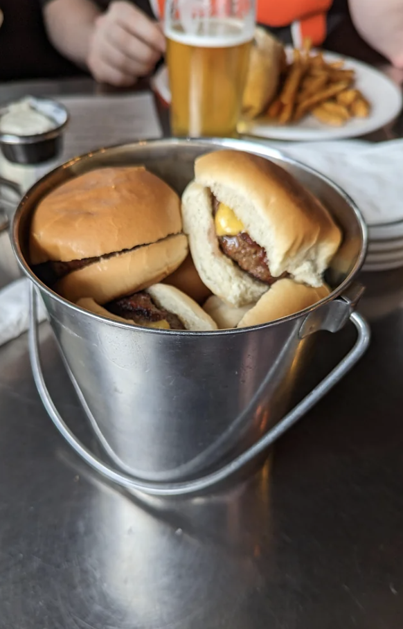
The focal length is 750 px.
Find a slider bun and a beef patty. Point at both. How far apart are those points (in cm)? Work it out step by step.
Slider bun: at (103, 215), depth: about 36.9 cm
Beef patty: at (246, 253), depth: about 38.9 cm
Difference in the image plane: about 7.3 cm
Depth difference = 38.9 - 36.9 = 2.0 cm
Total distance = sqrt(difference in the image plane^2 + depth difference^2) = sqrt(7.3^2 + 2.0^2) = 7.6 cm
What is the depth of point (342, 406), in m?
0.445
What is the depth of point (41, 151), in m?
0.582
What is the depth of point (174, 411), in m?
0.354
